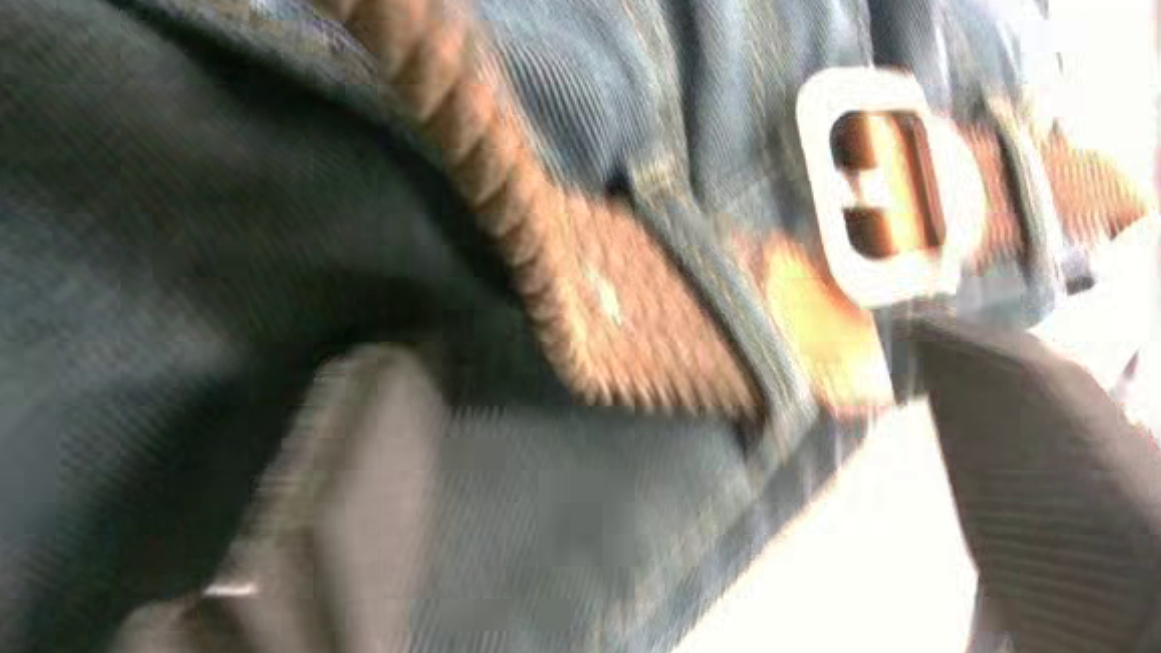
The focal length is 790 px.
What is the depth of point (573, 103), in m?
0.112
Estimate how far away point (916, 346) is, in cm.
9.9
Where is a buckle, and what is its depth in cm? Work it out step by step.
Location: (900, 203)
Opposite edges: (872, 68), (919, 298)
Apparent span = √((919 - 872)² + (298 - 68)²) = 235 px
True span ≈ 5.0 cm
Depth = focal length · true span / apparent span = 790 · 5.0 / 235 = 16.8 cm
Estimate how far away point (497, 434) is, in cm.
10.9
